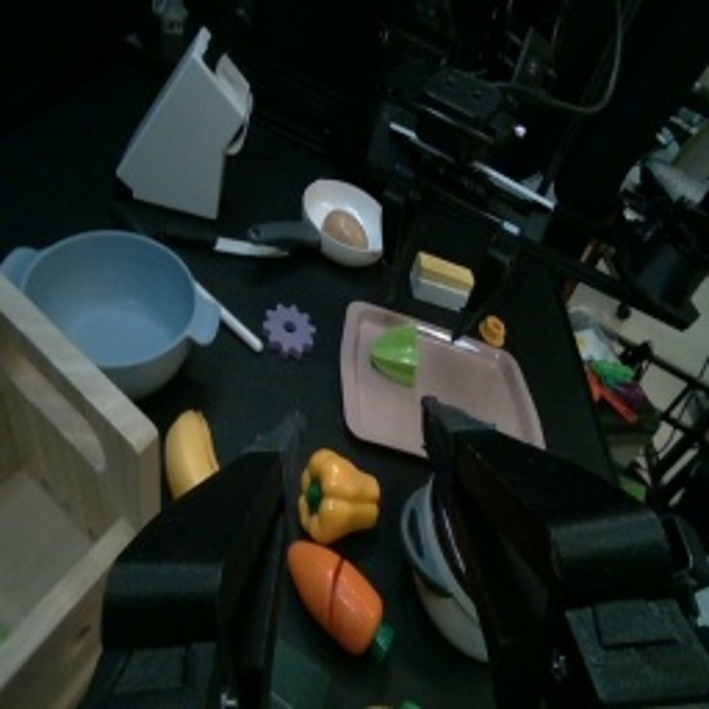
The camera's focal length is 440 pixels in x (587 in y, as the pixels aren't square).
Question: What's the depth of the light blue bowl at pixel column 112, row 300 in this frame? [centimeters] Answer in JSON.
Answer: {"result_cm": 35.9}

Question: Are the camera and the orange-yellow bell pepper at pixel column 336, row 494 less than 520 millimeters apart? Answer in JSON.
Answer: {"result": true}

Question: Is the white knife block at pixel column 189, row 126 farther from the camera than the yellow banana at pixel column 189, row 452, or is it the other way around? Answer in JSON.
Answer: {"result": "white knife block"}

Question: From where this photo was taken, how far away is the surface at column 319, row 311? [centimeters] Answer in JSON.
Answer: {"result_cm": 45.1}

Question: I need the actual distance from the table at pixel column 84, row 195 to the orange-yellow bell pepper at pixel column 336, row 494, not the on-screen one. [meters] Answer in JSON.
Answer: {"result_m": 0.361}

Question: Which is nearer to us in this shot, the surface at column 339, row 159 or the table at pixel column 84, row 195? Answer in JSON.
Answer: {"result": "table at pixel column 84, row 195"}

